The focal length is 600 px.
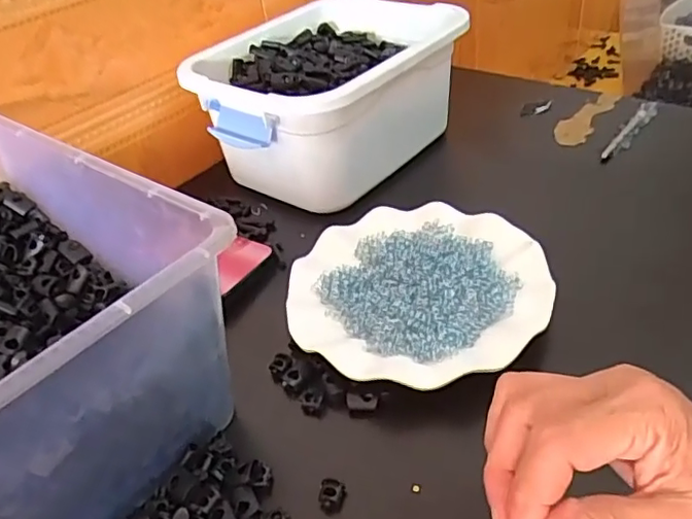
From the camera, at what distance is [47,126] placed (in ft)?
1.661

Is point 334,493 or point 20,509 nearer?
point 20,509

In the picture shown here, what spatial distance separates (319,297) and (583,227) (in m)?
0.336

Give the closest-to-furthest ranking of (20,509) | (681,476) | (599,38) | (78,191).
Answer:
(681,476)
(20,509)
(78,191)
(599,38)

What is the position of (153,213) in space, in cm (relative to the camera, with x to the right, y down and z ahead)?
(-10.8, -2.6, 34.3)

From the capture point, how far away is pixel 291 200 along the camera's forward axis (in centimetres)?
55.8

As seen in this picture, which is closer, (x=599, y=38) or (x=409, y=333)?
(x=409, y=333)

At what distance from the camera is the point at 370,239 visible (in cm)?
48.4

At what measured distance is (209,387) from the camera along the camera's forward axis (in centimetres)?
35.8

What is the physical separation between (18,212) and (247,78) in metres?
0.229

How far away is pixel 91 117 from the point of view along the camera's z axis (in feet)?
1.747

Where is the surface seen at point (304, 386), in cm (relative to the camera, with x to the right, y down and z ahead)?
(-2.7, 8.4, 40.0)

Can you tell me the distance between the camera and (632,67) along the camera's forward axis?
112.4cm

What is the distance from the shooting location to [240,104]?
51.2 centimetres

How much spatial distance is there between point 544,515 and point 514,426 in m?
0.037

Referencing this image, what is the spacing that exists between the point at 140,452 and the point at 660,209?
53.9 centimetres

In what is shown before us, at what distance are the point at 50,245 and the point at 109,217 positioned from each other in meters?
0.078

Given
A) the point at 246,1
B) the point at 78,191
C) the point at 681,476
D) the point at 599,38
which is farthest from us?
the point at 599,38

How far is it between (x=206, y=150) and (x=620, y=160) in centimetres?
40.4

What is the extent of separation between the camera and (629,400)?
0.222m

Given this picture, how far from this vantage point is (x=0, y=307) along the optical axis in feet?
1.330

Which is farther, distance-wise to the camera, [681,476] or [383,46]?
[383,46]

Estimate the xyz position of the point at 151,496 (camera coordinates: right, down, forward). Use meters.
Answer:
(-0.110, 0.134, 0.343)
